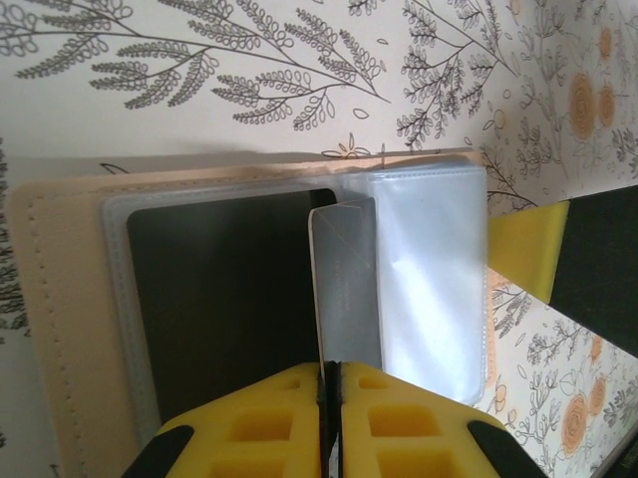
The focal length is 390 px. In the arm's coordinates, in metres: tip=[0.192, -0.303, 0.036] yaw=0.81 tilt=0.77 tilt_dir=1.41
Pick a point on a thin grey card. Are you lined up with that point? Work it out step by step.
Thin grey card: pixel (346, 289)
Going straight down, the gripper lands at: (284, 358)
Gap right in the picture ≈ 0.015 m
Gap up in the picture ≈ 0.019 m
Picture right, in the arm's axes = (cos(yaw), sin(yaw)) = (cos(0.81), sin(0.81)) = (0.689, 0.724)
Picture up, in the arm's axes = (-sin(yaw), cos(yaw)) = (-0.724, 0.689)
Move = gap right × picture right + gap up × picture up = 0.015 × (0.689, 0.724) + 0.019 × (-0.724, 0.689) = (-0.003, 0.024) m
Target = tip + move = (0.192, -0.303) + (-0.003, 0.024) = (0.189, -0.279) m
Distance to move = √((-0.003)² + 0.024²) = 0.024 m
Lined up (within 0.02 m)? 0.024 ≥ 0.02, so no
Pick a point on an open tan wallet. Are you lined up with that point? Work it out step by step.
Open tan wallet: pixel (60, 329)
Going straight down, the gripper lands at: (284, 358)
Gap right in the picture ≈ -0.053 m
Gap up in the picture ≈ 0.018 m
Picture right, in the arm's axes = (cos(yaw), sin(yaw)) = (cos(0.81), sin(0.81)) = (0.689, 0.724)
Picture up, in the arm's axes = (-sin(yaw), cos(yaw)) = (-0.724, 0.689)
Move = gap right × picture right + gap up × picture up = -0.053 × (0.689, 0.724) + 0.018 × (-0.724, 0.689) = (-0.050, -0.026) m
Target = tip + move = (0.192, -0.303) + (-0.050, -0.026) = (0.142, -0.329) m
Distance to move = √((-0.050)² + (-0.026)²) = 0.056 m
Lined up (within 0.02 m)? 0.056 ≥ 0.02, so no
